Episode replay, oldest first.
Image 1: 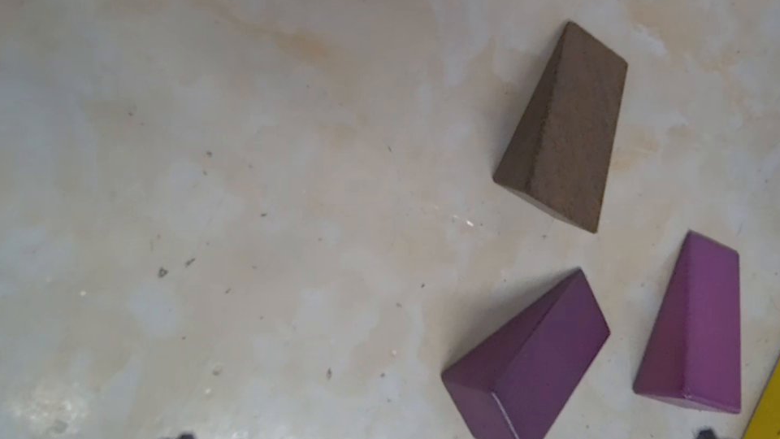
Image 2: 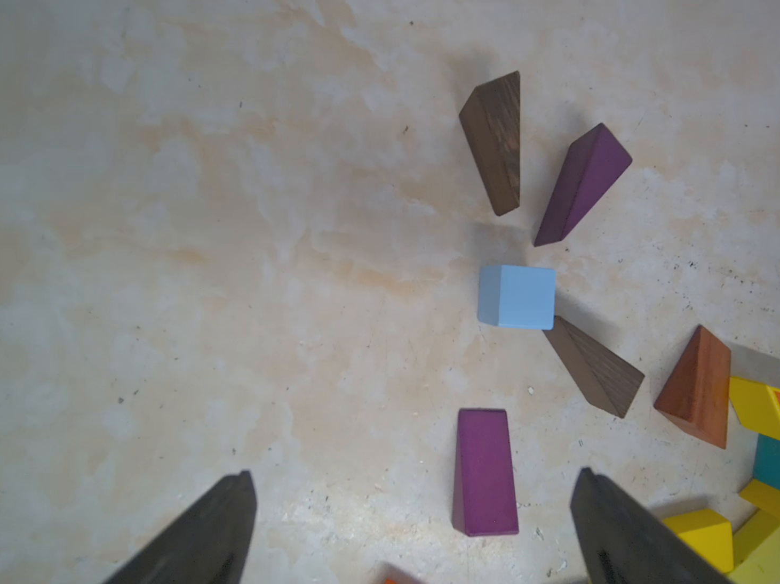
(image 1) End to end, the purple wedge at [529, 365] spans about 6.2cm.
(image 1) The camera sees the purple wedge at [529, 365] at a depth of 18.1cm.
